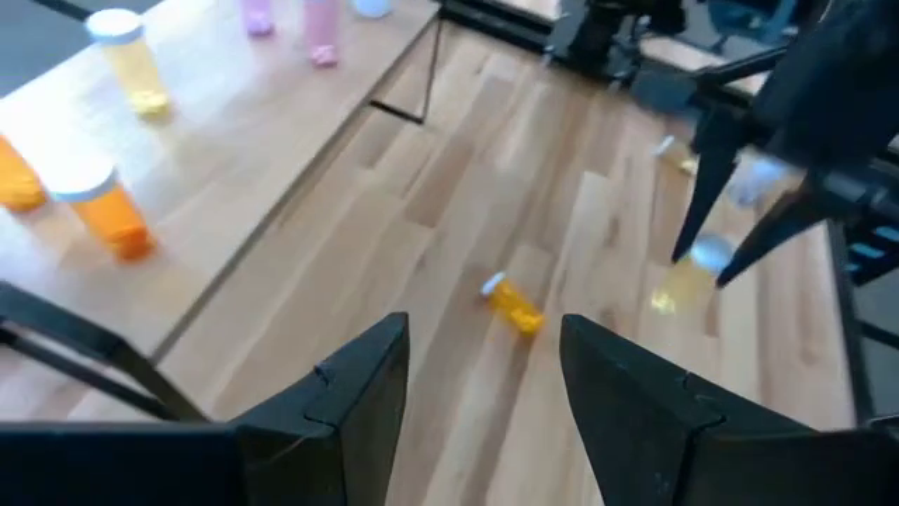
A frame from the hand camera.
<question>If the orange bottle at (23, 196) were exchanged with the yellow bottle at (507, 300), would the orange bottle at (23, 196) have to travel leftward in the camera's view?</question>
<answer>no</answer>
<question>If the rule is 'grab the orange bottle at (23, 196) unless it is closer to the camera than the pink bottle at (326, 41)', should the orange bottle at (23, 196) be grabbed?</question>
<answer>no</answer>
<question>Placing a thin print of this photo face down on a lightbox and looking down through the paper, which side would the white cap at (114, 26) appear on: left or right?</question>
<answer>right</answer>
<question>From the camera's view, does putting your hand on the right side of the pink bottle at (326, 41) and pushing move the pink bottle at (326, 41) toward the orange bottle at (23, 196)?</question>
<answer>yes</answer>
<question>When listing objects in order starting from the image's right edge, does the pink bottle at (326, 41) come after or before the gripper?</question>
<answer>after</answer>
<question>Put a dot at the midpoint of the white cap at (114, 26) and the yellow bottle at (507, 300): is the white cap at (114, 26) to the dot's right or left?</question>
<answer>left</answer>
